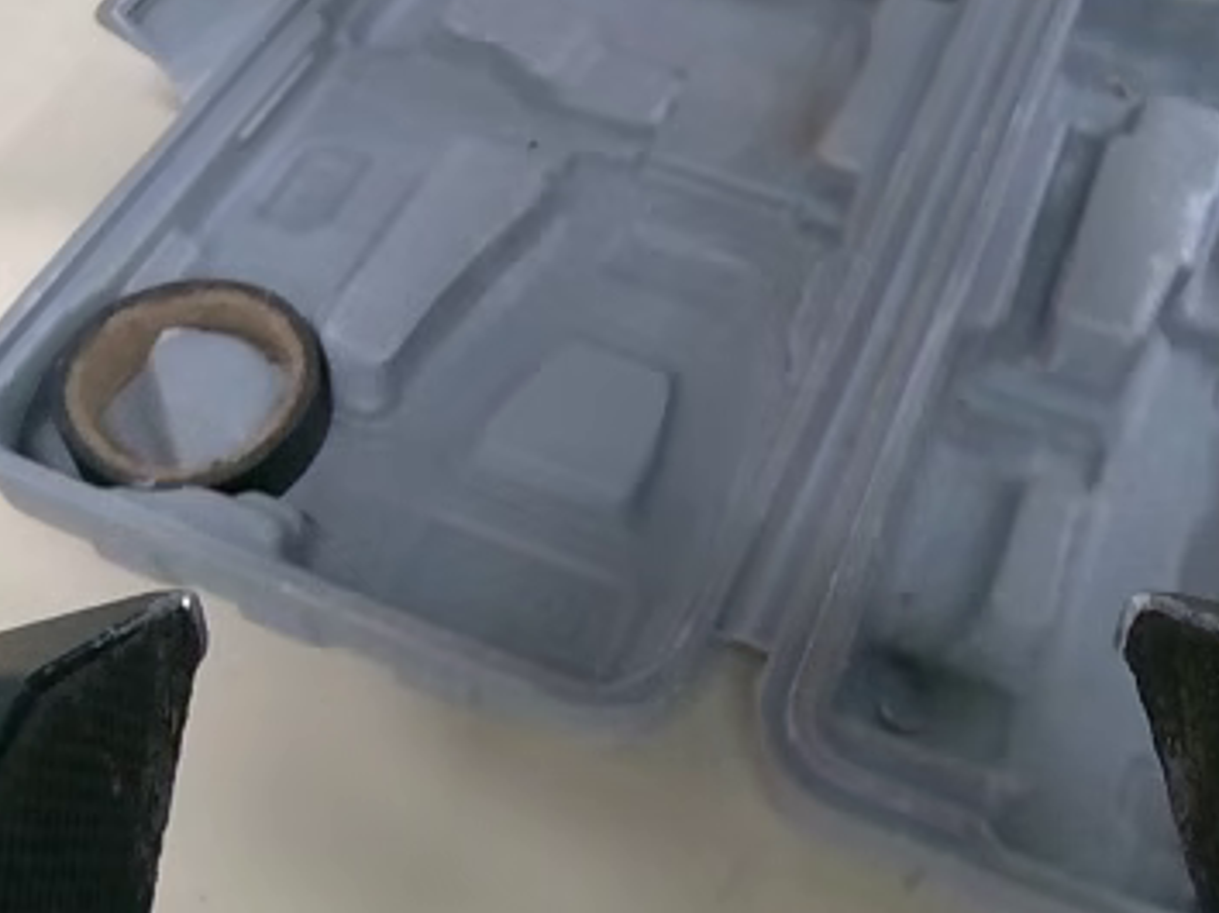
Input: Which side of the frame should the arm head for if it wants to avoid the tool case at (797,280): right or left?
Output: Left.
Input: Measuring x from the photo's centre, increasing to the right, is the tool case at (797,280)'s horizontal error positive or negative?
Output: Positive.
